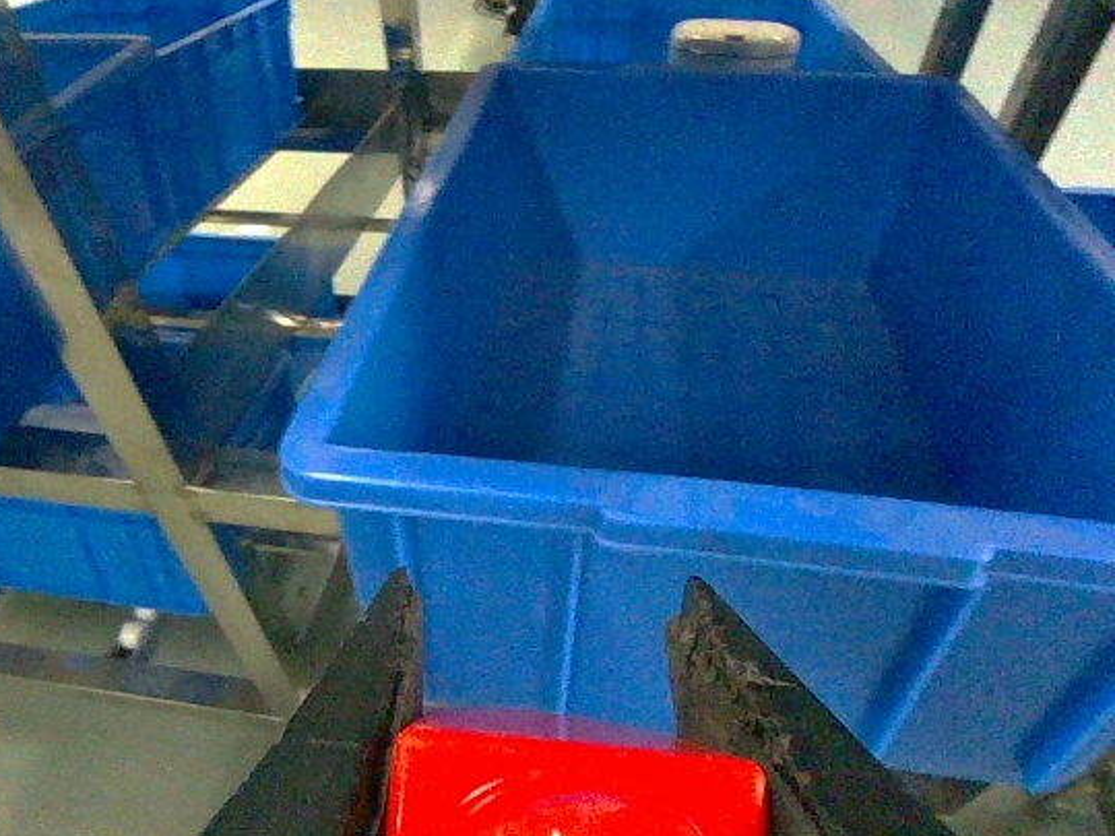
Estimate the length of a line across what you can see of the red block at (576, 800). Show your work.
Real span ~ 3.2 cm
Opposite edges: (391, 800), (767, 800)
Span in pixels = 767 - 391 = 376 px
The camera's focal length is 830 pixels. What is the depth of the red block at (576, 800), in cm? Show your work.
Depth = focal length * real span / span in pixels = 830 * 3.2 / 376 = 7.1 cm
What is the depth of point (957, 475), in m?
0.506
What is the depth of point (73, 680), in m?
0.915
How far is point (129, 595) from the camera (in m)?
0.920
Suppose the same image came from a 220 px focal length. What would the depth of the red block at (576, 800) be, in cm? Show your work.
Depth = focal length * real span / span in pixels = 220 * 3.2 / 376 = 1.9 cm
